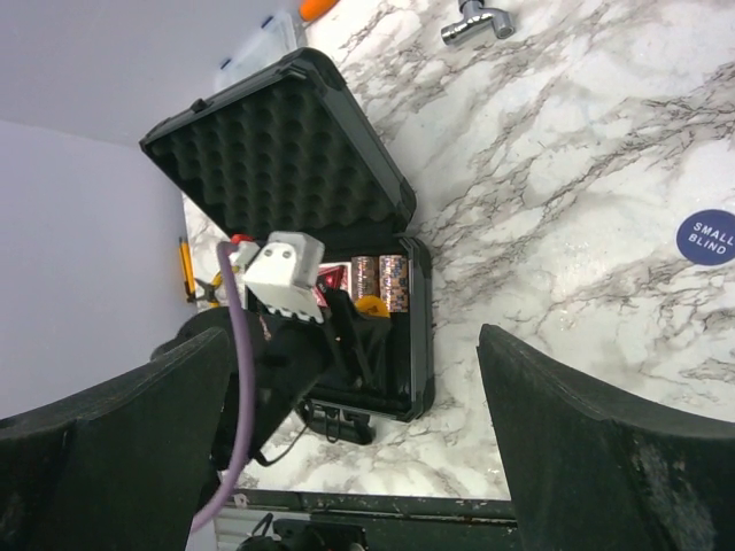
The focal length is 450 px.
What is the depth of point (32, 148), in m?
0.802
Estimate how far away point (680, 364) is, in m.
0.395
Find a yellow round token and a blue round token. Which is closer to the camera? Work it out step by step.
Yellow round token: pixel (373, 303), depth ≈ 50.9 cm
Blue round token: pixel (705, 235), depth ≈ 38.2 cm
Comparison: 38.2 < 50.9
Answer: blue round token
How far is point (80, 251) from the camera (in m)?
0.816
